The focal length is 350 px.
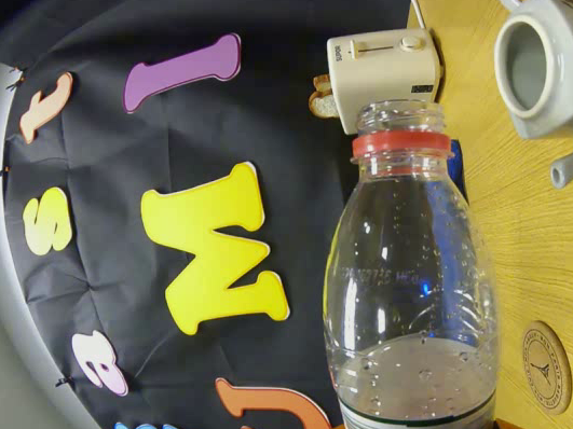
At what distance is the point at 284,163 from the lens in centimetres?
66.2

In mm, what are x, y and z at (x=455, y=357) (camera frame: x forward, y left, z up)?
(76, -44, -44)

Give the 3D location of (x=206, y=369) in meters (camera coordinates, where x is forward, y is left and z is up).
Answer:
(0.737, 0.219, -0.386)

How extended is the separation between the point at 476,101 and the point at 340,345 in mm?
350

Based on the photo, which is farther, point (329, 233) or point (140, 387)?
point (140, 387)

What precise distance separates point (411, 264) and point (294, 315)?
0.599m

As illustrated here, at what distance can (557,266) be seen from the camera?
18.7cm

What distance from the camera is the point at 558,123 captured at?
3.18 inches

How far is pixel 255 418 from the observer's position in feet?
2.260

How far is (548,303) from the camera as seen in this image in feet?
0.660

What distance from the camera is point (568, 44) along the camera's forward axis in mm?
65

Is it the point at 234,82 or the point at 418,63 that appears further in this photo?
the point at 234,82

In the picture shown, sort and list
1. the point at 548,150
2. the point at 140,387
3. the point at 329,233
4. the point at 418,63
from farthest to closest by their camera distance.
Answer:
the point at 140,387
the point at 329,233
the point at 418,63
the point at 548,150

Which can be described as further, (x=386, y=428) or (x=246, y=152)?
(x=246, y=152)

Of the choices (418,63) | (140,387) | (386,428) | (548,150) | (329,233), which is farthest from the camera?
(140,387)

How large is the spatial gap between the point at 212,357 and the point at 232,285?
215 millimetres

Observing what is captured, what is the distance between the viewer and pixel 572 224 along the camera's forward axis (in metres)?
0.164

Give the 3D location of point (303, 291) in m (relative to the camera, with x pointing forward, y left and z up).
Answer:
(0.641, -0.030, -0.163)

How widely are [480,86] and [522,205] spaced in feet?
0.535

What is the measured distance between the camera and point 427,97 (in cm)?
43.1

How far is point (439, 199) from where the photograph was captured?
9.3 cm

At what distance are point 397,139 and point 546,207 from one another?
18.4 centimetres

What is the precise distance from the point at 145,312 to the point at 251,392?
1.129ft
